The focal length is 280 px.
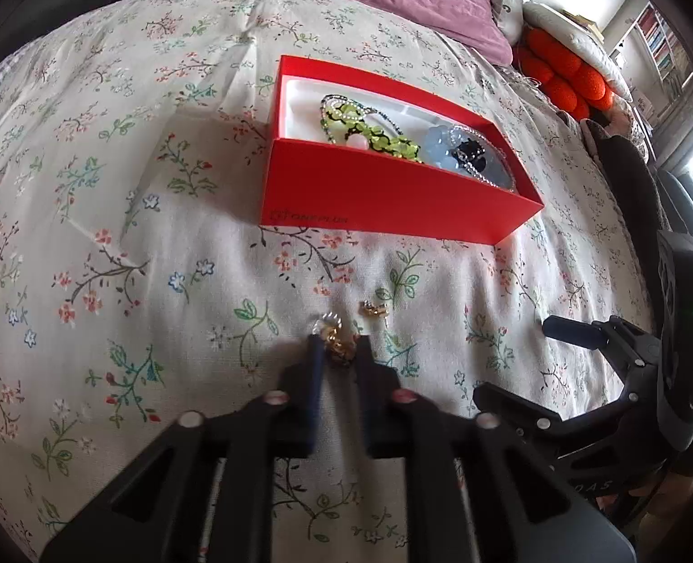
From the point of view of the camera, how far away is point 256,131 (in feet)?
0.524

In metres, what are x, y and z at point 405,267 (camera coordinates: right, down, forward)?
(0.034, -0.008, 0.159)

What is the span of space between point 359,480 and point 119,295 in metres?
0.139

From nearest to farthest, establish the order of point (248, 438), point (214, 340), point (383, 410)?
point (248, 438) < point (383, 410) < point (214, 340)

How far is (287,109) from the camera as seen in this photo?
12.0cm

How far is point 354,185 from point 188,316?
0.095 metres

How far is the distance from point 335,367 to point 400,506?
0.268ft

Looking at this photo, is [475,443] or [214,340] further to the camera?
[214,340]

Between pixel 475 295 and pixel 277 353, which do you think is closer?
pixel 277 353

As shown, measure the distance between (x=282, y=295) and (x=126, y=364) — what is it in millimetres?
83

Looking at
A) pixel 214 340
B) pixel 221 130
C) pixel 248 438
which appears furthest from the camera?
pixel 221 130

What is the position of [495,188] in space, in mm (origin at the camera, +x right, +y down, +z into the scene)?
(82, -51, 131)

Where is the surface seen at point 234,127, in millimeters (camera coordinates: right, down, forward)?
(-73, -101, 152)

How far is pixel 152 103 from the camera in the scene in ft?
0.444

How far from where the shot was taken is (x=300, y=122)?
0.393ft

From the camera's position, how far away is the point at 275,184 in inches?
4.43

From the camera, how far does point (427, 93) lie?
0.161 metres

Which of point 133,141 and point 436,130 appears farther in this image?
point 436,130

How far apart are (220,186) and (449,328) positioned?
15.5cm

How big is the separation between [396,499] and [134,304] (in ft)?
0.504

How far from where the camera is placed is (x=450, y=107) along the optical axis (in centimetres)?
17.2

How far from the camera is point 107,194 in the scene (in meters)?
0.105

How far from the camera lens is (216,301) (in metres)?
0.115
